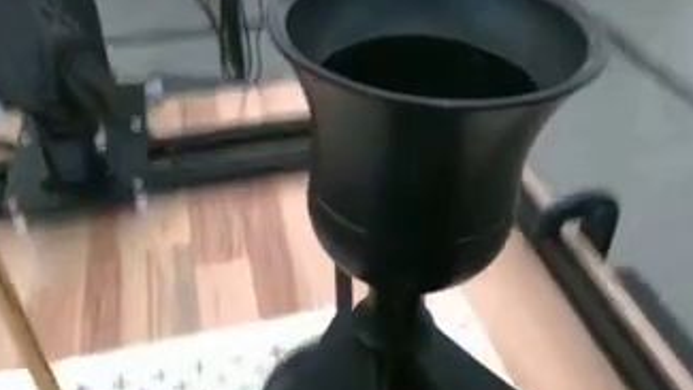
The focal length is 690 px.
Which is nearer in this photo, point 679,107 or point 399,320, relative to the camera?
point 399,320

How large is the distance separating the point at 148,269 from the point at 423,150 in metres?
0.504

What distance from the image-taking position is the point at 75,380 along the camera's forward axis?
0.897ft

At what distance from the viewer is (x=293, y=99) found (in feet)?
2.467

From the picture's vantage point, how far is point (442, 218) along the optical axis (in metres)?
0.083

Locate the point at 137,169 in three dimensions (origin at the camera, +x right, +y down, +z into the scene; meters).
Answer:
(-0.188, -0.022, 0.611)

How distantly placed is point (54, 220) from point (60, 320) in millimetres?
126

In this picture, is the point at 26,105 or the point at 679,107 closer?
the point at 26,105

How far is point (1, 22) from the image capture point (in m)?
0.504

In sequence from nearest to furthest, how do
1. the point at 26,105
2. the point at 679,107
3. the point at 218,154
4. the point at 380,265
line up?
the point at 380,265
the point at 26,105
the point at 218,154
the point at 679,107

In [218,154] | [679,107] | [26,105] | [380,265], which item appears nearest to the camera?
[380,265]

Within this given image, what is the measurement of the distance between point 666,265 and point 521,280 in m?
1.371

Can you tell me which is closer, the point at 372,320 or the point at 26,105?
the point at 372,320

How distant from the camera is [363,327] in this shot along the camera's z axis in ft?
0.310

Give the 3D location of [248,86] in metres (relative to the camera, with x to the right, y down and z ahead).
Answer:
(-0.111, -0.121, 0.778)

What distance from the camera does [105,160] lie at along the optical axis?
2.028 ft

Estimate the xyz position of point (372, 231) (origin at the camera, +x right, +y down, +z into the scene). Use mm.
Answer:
(3, 5, 86)

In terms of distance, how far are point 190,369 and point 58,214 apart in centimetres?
37.8

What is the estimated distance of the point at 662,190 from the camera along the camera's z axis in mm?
1972

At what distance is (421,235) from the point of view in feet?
0.277

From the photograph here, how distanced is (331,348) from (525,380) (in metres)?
0.403

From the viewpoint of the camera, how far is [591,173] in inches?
80.24

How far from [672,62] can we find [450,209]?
109.27 inches
